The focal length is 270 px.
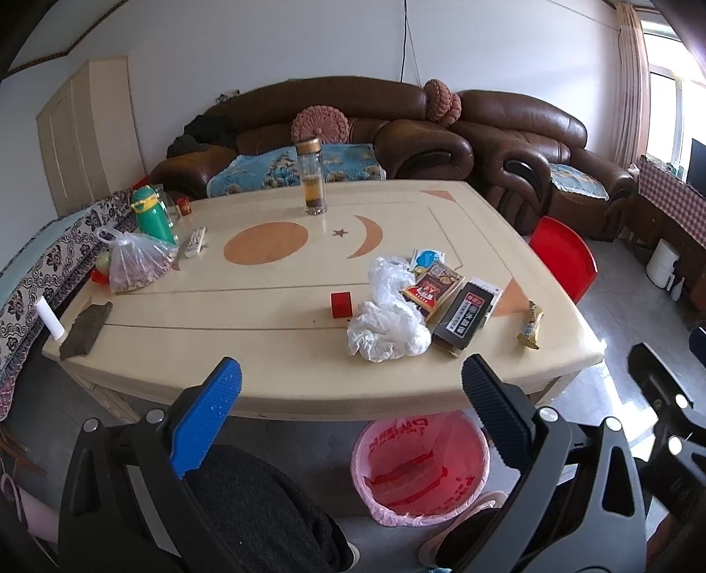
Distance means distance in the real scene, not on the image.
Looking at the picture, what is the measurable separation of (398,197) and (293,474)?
86.9cm

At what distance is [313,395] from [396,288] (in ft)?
0.58

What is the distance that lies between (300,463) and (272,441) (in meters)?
0.11

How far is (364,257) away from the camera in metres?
0.55

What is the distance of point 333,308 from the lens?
1.351 ft

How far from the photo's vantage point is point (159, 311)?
0.45 metres

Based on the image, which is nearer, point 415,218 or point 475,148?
point 415,218

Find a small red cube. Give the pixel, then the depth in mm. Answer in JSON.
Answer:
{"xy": [340, 303], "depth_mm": 409}

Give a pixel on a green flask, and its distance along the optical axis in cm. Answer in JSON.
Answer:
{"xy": [149, 214], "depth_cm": 51.9}

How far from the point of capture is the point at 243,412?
0.34 metres

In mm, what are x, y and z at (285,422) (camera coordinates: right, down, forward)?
(-205, 421, 730)

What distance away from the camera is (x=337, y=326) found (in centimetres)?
40.9

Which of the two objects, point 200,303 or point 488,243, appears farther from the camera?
point 488,243

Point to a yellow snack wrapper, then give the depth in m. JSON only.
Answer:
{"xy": [531, 324], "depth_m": 0.351}

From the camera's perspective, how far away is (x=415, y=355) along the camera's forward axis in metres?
0.36

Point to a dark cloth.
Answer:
[86, 331]

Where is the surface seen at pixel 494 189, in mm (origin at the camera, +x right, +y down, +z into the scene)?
(790, -526, 1306)

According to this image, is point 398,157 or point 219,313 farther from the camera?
point 398,157

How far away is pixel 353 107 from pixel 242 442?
1896mm

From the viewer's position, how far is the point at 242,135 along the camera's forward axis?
5.278ft

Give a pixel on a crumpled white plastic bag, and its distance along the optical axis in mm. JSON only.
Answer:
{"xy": [387, 318], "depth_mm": 353}

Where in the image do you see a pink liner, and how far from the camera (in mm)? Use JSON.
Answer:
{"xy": [421, 462], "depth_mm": 591}

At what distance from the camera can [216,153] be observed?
56.03 inches
